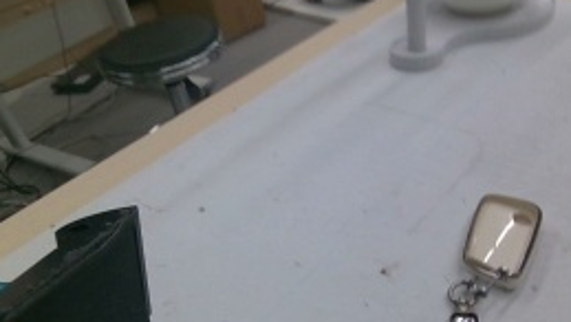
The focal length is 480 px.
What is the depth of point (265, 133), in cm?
45.2
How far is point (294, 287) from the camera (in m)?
0.31
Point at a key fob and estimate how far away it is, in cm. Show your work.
Position in the image: (499, 239)
Opposite edges: (469, 226), (532, 247)
Span in pixels = √((532 - 469)² + (247 - 226)²) = 66 px
Physical span ≈ 4.0 cm
Distance = focal length · physical span / span in pixels = 480 · 4.0 / 66 = 29.1 cm
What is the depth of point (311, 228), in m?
0.34
